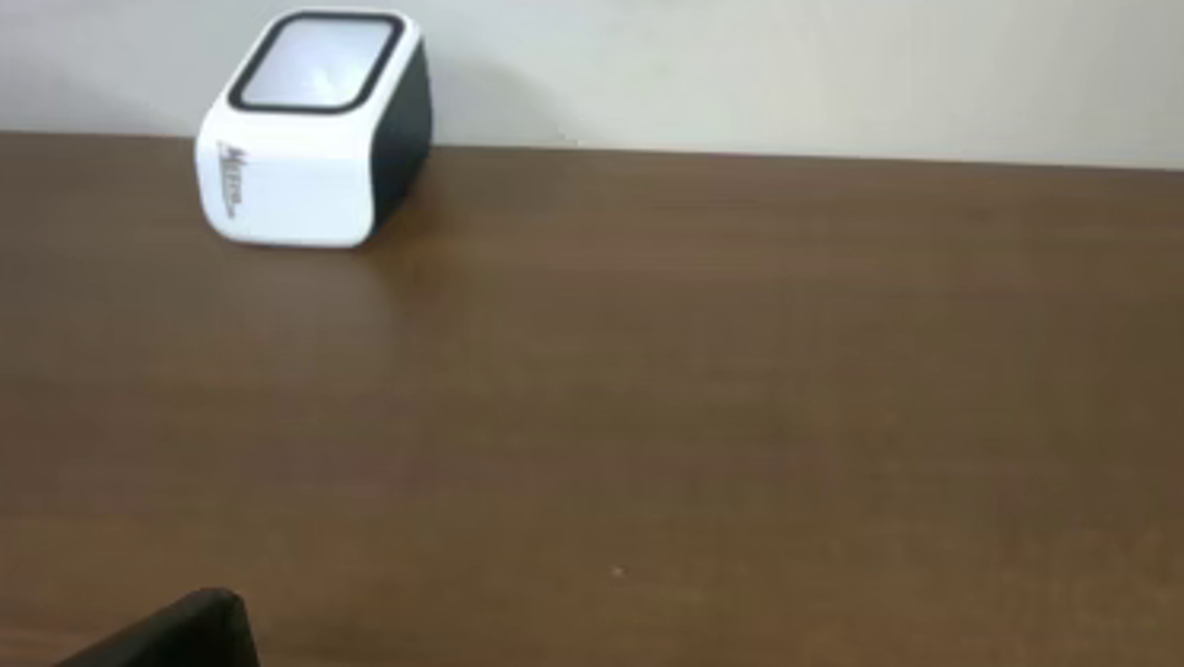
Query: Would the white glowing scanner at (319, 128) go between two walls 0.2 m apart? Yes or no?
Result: Yes.
